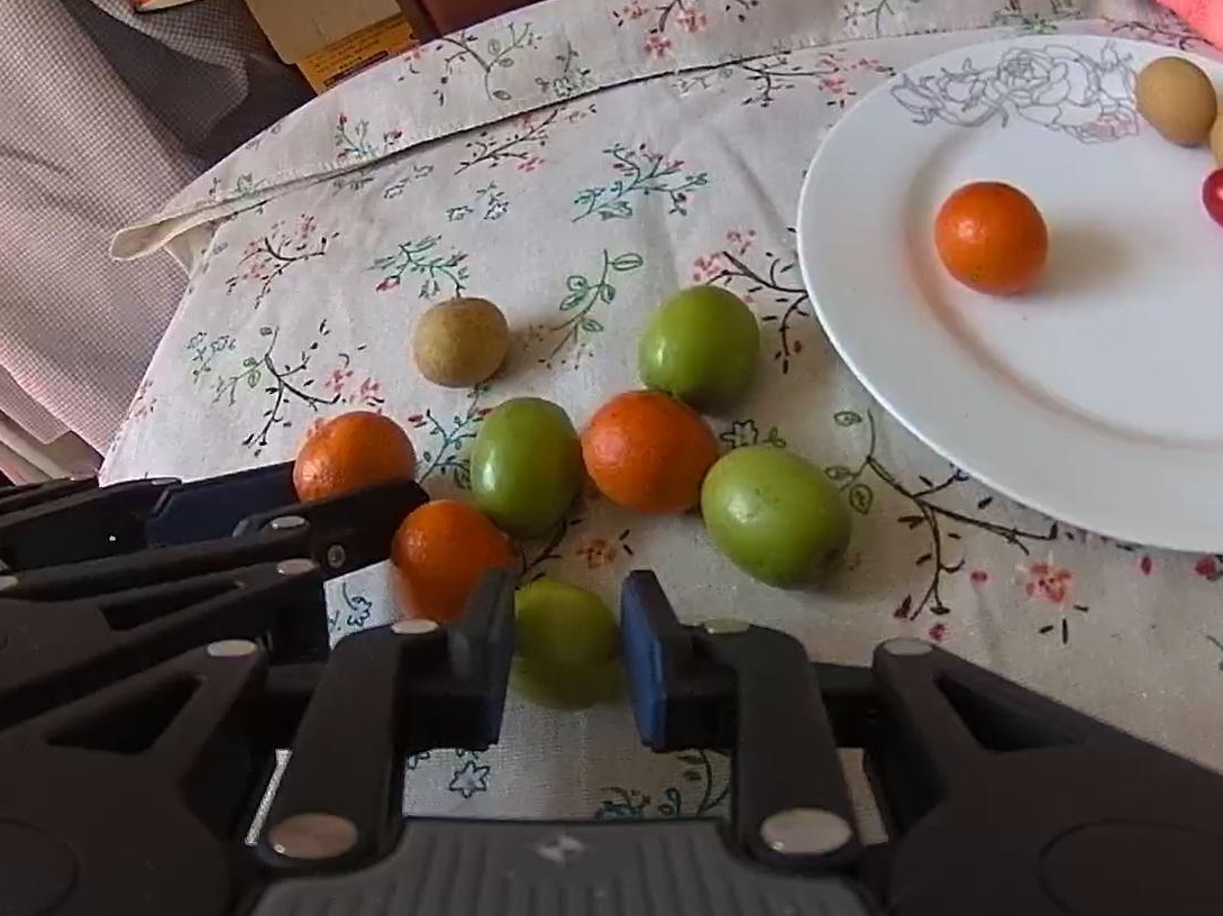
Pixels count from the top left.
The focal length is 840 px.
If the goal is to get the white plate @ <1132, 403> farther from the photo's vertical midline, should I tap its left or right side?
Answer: Left
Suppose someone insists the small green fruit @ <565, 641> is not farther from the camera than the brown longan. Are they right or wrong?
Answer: Right
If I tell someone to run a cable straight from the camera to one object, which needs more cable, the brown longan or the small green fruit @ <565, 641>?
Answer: The brown longan
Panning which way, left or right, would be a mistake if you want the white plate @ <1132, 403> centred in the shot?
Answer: Left
